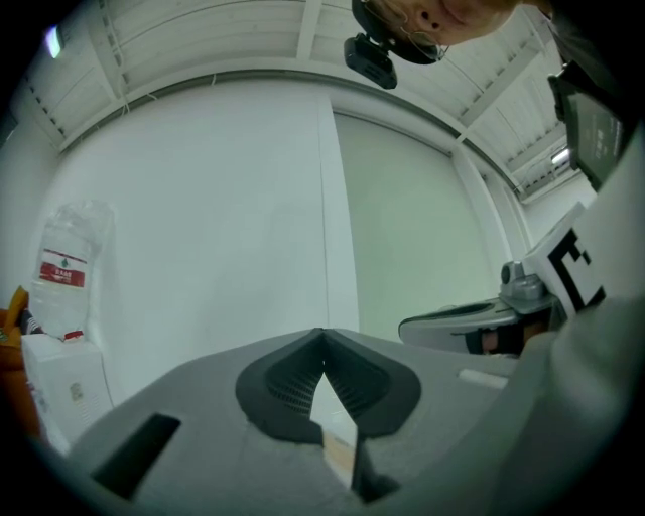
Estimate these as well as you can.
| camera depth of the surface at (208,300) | 36 cm |
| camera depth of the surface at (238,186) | 47 cm |
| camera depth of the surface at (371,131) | 106 cm |
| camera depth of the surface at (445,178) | 116 cm |
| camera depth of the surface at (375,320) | 60 cm |
